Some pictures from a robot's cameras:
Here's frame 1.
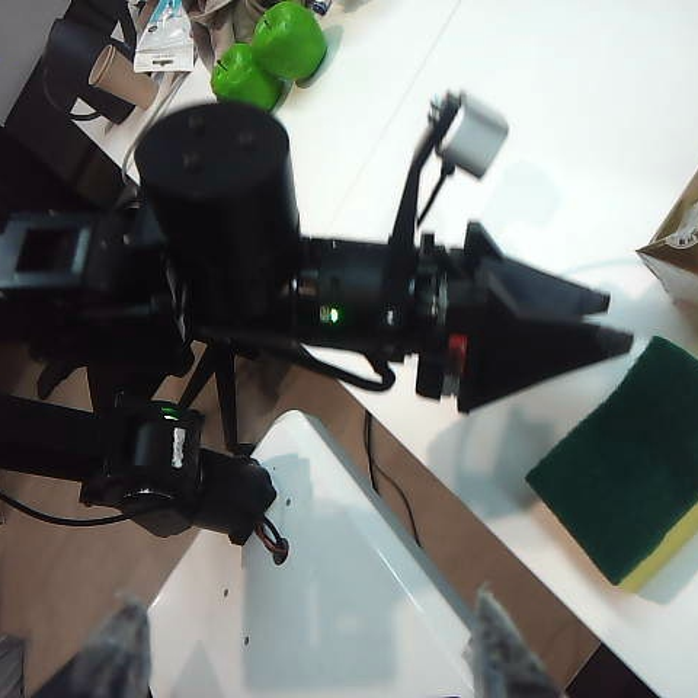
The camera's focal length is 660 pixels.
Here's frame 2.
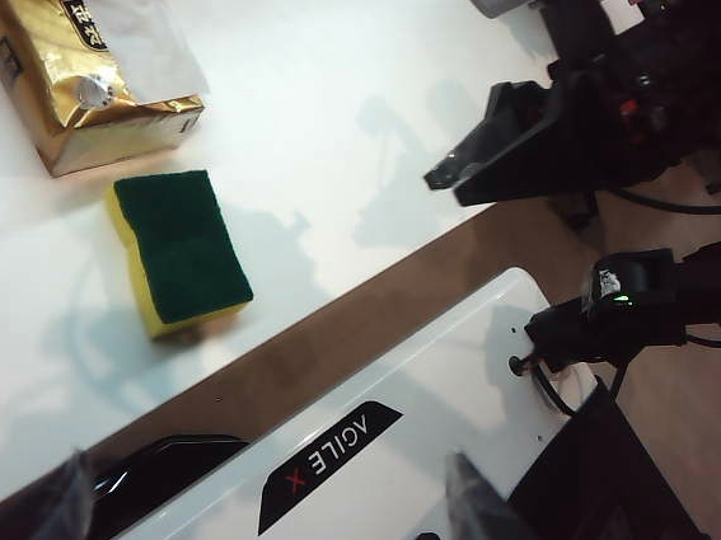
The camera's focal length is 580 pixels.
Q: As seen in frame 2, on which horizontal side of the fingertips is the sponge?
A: left
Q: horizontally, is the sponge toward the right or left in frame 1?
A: right
